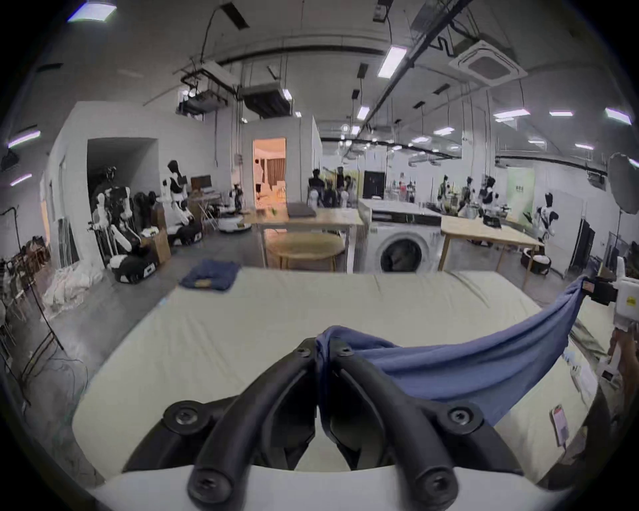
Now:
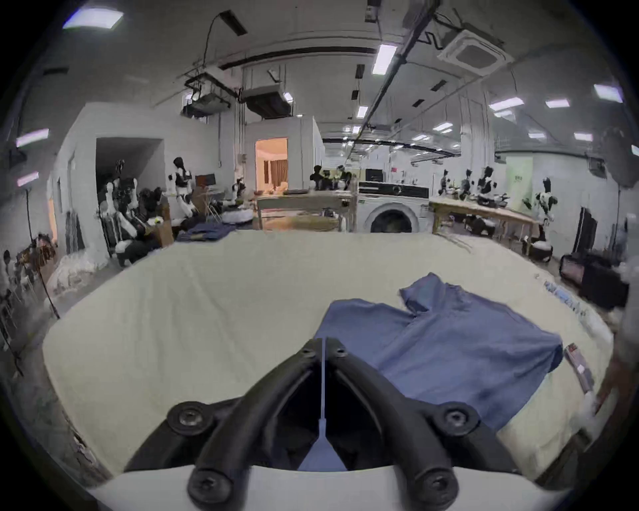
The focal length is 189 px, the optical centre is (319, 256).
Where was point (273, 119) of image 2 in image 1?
[271, 118]
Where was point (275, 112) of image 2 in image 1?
[274, 111]
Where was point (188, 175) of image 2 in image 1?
[183, 179]
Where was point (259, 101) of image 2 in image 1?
[257, 99]
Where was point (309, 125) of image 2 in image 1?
[308, 126]
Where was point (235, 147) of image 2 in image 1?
[232, 147]
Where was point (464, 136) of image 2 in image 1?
[465, 142]
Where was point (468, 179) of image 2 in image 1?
[469, 187]
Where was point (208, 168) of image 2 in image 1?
[203, 169]
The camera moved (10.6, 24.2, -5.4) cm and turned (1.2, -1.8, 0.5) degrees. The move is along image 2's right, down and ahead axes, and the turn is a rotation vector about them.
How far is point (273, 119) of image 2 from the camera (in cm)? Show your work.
Same point in image 1: (271, 118)
Lens distortion: too large to triangulate
Depth by eye ≈ 511.7 cm
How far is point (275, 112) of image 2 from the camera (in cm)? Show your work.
Same point in image 1: (274, 111)
Lens distortion: too large to triangulate
Depth by eye ≈ 462.0 cm
